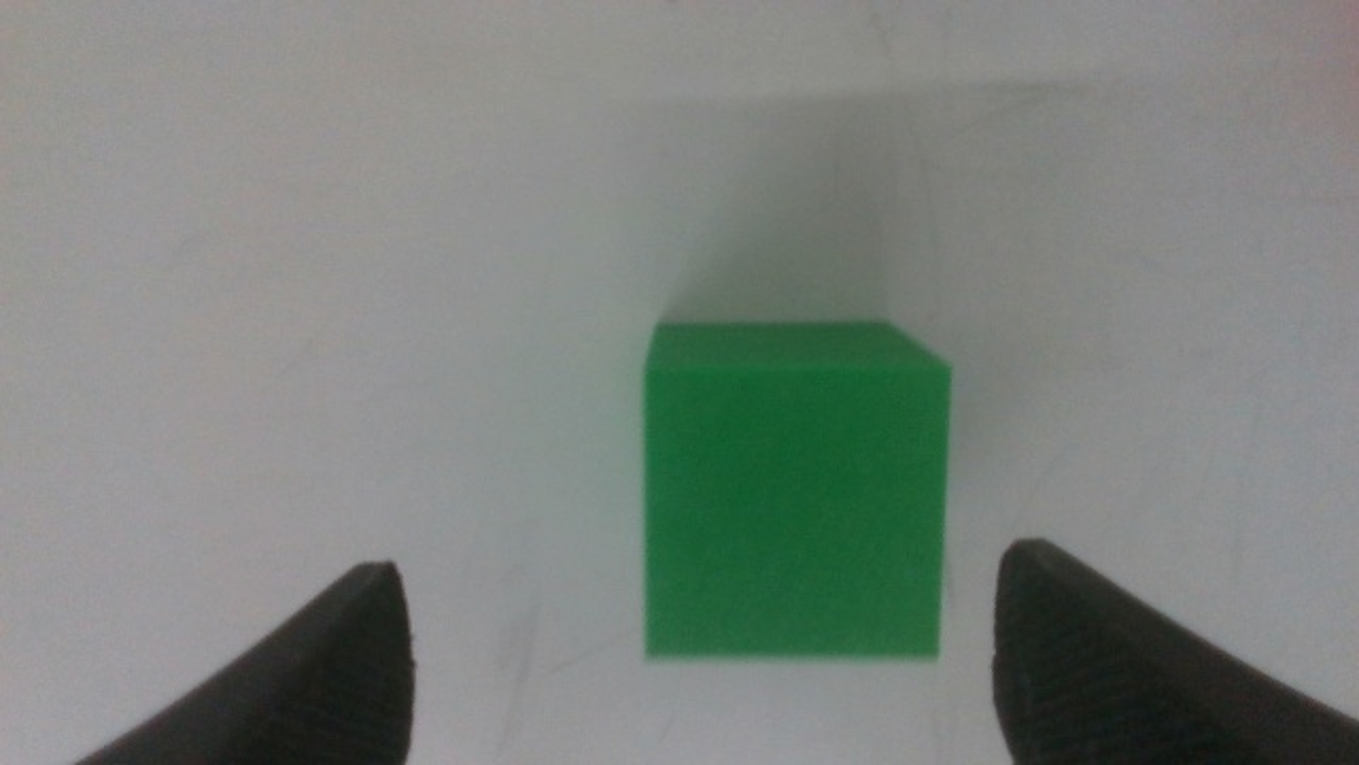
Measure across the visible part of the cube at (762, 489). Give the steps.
True size ≈ 5.2 cm
Edge pixels: (644, 489), (945, 489)
Size in the image = 945 - 644 = 301 px
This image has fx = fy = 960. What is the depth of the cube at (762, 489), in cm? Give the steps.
Distance = focal length × true size / size in the image = 960 × 5.2 / 301 = 16.6 cm
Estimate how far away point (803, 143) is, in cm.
19.1
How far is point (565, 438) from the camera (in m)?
0.202
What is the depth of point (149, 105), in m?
0.190
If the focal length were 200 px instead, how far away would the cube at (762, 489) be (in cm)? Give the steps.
Distance = focal length × true size / size in the image = 200 × 5.2 / 301 = 3.5 cm
